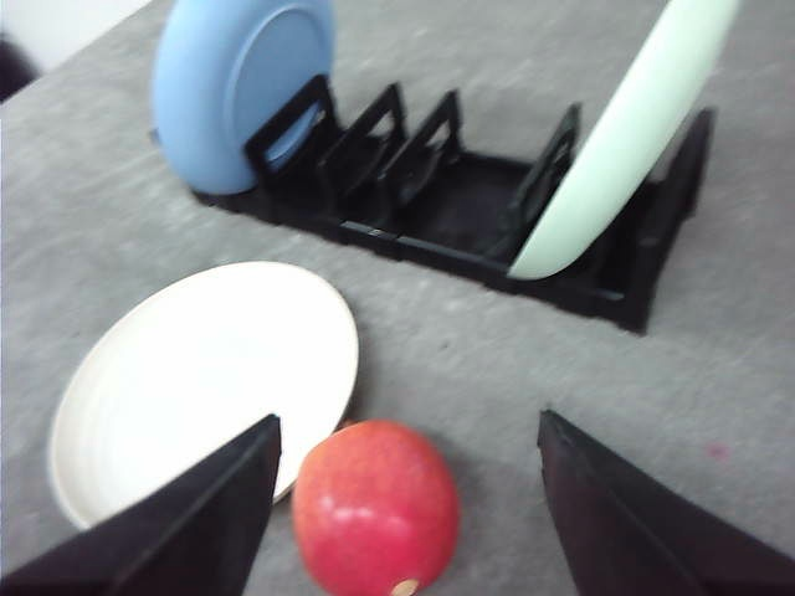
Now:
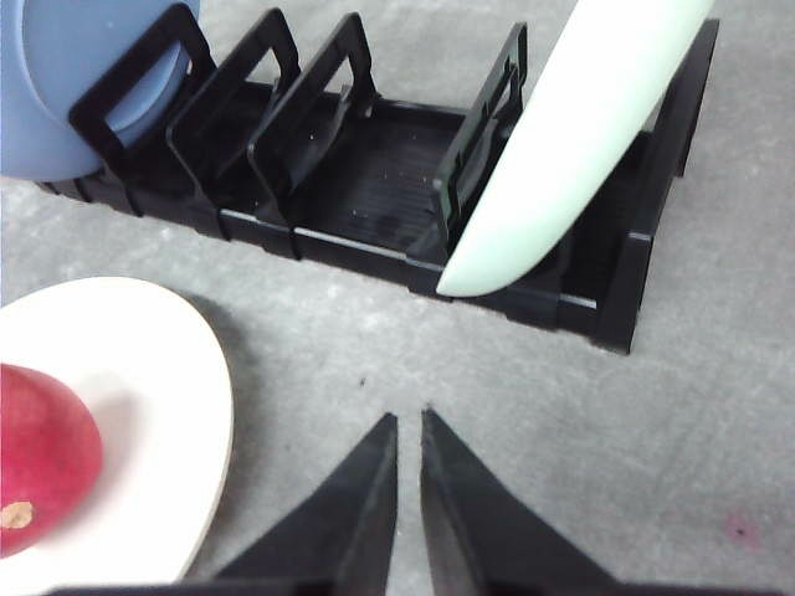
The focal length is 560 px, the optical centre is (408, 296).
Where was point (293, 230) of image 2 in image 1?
[399, 237]
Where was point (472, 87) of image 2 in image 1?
[533, 146]
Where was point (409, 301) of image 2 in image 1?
[482, 292]
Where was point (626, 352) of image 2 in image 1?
[643, 334]
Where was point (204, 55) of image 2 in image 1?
[329, 115]
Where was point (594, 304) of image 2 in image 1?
[619, 296]
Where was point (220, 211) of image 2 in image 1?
[343, 222]
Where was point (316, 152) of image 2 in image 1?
[414, 186]
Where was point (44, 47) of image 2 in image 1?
[242, 98]
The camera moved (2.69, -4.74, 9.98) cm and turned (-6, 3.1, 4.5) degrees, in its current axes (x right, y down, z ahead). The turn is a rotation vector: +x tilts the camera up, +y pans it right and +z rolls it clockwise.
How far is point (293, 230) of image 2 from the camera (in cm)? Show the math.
Match in image 1: (399, 237)
Lens distortion: small
With the camera's turn undone = (399, 237) rotated by (6, -3.1, -4.5) degrees = (361, 179)
Parallax in x = 361 - 293 = 68 px
Pixels from centre = 361 - 408 = -47 px
Depth = (focal length * move right - pixels from centre * move ahead) / parallax = (560 * 2.69 - (-47) * 9.98) / 68 = (1506.4 - (-469.06)) / 68 = 1975.46 / 68 = 29.1 cm
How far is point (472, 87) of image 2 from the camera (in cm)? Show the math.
Match in image 1: (533, 146)
Lens distortion: small
With the camera's turn undone = (533, 146) rotated by (6, -3.1, -4.5) degrees = (491, 74)
Parallax in x = 491 - 472 = 19 px
Pixels from centre = 491 - 408 = 83 px
Depth = (focal length * move right - pixels from centre * move ahead) / parallax = (560 * 2.69 - 83 * 9.98) / 19 = (1506.4 - 828.34) / 19 = 678.06 / 19 = 35.7 cm
